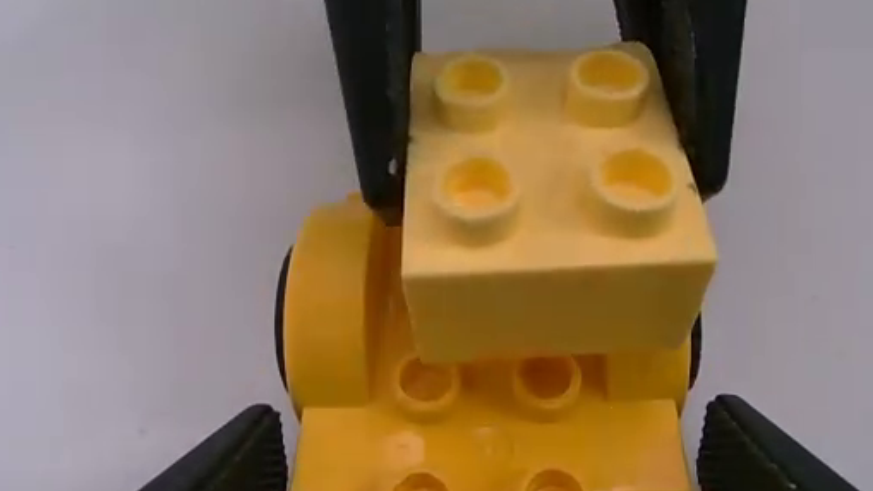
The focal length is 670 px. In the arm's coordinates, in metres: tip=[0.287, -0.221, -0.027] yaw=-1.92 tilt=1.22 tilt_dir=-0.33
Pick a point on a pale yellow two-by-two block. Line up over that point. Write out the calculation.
Pale yellow two-by-two block: pixel (561, 242)
Where the gripper would land: (493, 438)
Error right in the image ≈ 0.010 m
Error up in the image ≈ 0.005 m
Image right, in the arm's axes = (cos(yaw), sin(yaw)) = (cos(-1.92), sin(-1.92)) = (-0.342, -0.940)
Image up, in the arm's axes = (-sin(yaw), cos(yaw)) = (0.940, -0.342)
Move = error right × image right + error up × image up = 0.010 × (-0.342, -0.940) + 0.005 × (0.940, -0.342) = (0.001, -0.011) m
New position = tip + move = (0.287, -0.221) + (0.001, -0.011) = (0.288, -0.232) m
Distance to move = √(0.001² + (-0.011)²) = 0.011 m
Lined up already (within 0.02 m)? 0.011 < 0.02, so yes
